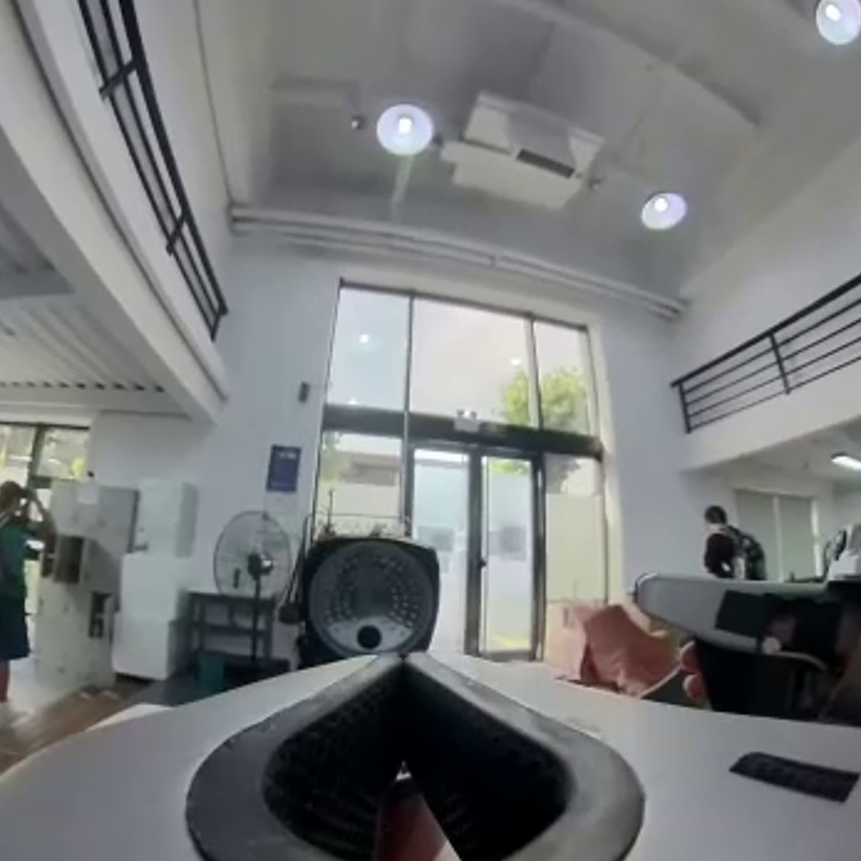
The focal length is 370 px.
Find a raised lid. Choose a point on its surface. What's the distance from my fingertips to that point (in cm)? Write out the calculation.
Where the fingertips would meet: at (421, 643), depth ~ 11.0 cm
Raised lid: at (368, 596), depth ~ 69.1 cm
Ahead = object depth - fingertip depth = 69.1 - 11.0 = 58.1 cm
Right of the fingertips ~ -6.0 cm
Down from the fingertips ~ 18.6 cm
Straight-line distance = sqrt(ahead**2 + right**2 + down**2) = sqrt(58.1**2 + (-6.0)**2 + 18.6**2) = 61.3 cm
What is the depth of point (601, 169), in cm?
360.0
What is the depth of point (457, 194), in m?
4.21
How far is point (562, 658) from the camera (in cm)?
333.5
